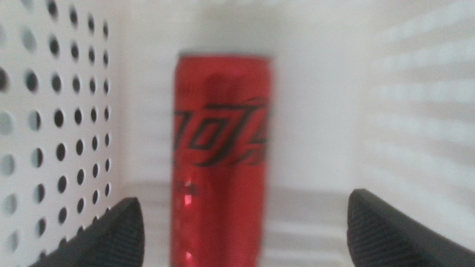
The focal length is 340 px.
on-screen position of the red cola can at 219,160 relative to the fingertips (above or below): above
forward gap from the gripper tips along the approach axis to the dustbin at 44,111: 42 millimeters
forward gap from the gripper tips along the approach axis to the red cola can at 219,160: 66 millimeters
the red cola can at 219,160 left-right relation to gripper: left
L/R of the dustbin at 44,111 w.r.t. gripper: left
